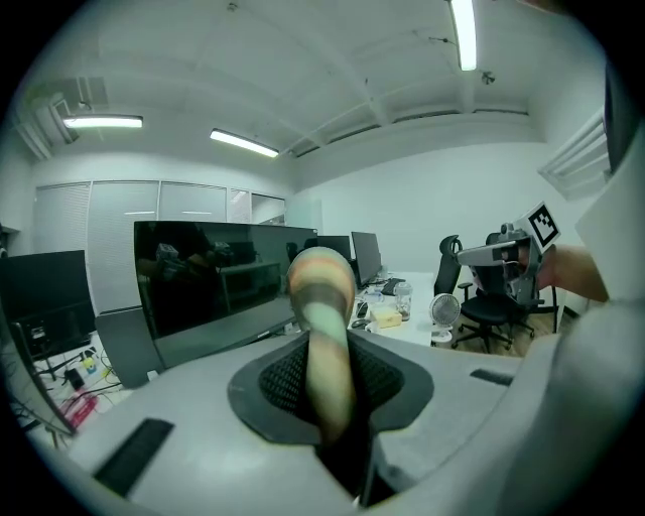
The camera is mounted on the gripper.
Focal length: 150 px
In terms of distance from the camera, does the point at (247, 136) exceed the point at (277, 276)?
Answer:
yes
What depth would a depth sensor at the camera report for the point at (389, 122), in m? Roughly is fine.
Answer:
2.2 m
In this image, which is closer: the point at (456, 298) or the point at (225, 217)?
Answer:
the point at (456, 298)
What is the distance between the camera and the point at (303, 151), in m? Roughly is fine.
Answer:
3.6 m
distance camera the point at (362, 267)
(Unit: m) Roughly is fine.
Answer:
1.0 m
Between the point at (225, 217) and the point at (456, 298), what's the distance, in m? Roughly is fine.
Answer:
3.2 m
